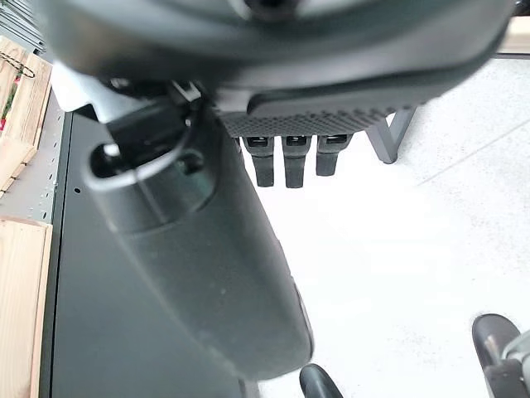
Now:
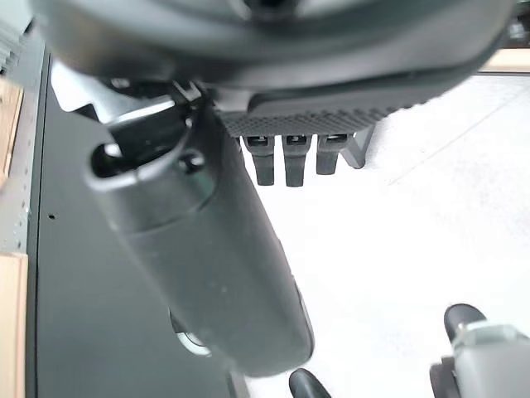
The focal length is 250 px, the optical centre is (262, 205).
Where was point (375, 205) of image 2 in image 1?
[405, 203]
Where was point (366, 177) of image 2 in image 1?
[395, 174]
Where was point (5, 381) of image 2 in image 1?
[21, 348]
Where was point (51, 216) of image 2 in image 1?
[77, 190]
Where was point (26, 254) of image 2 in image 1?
[50, 224]
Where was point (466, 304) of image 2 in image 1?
[499, 315]
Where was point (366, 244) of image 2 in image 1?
[392, 243]
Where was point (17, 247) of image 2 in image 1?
[43, 217]
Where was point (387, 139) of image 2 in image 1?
[423, 134]
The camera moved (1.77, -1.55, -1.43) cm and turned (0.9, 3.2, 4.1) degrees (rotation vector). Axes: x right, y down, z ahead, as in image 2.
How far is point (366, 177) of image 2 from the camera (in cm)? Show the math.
Match in image 1: (395, 174)
Lens distortion: small
With the camera's turn undone = (395, 174) rotated by (-0.9, -3.2, -4.1) degrees = (375, 170)
Shift in x = 375 − 366 = 9 px, too small to triangulate
Estimated depth ≈ 56.0 cm
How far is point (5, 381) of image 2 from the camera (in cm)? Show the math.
Match in image 1: (21, 348)
Lens distortion: too large to triangulate
Estimated depth ≈ 28.6 cm
